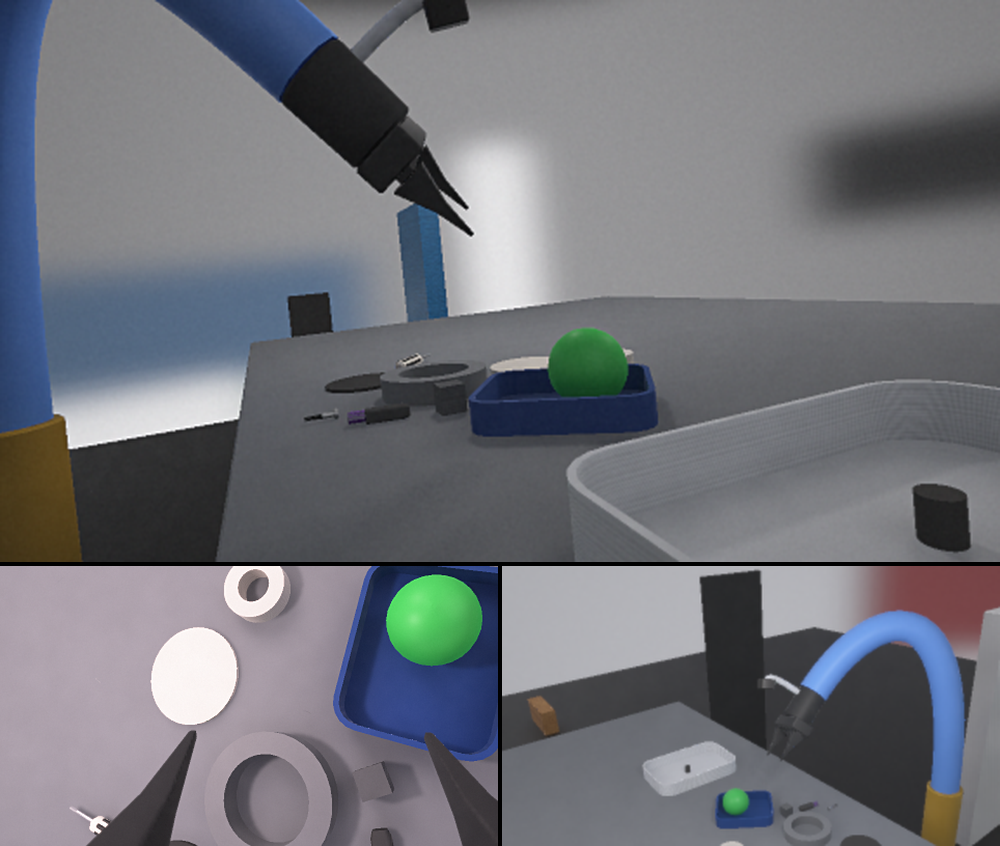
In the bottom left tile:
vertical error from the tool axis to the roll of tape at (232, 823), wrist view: Down: 17.6 cm
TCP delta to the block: Right: 5.4 cm, down: 11.6 cm, forward: 8.1 cm
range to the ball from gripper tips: 14.1 cm
